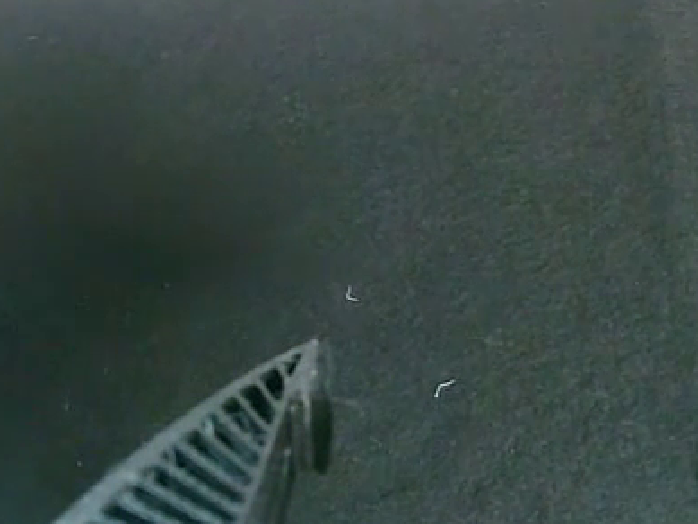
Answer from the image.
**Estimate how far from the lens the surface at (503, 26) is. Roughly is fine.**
approximately 14 inches

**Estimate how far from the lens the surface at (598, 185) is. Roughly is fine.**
approximately 13 inches

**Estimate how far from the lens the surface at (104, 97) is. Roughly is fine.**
approximately 15 inches

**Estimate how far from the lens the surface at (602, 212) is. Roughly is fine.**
approximately 13 inches

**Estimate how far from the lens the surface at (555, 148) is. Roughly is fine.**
approximately 13 inches

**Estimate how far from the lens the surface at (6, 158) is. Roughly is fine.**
approximately 15 inches

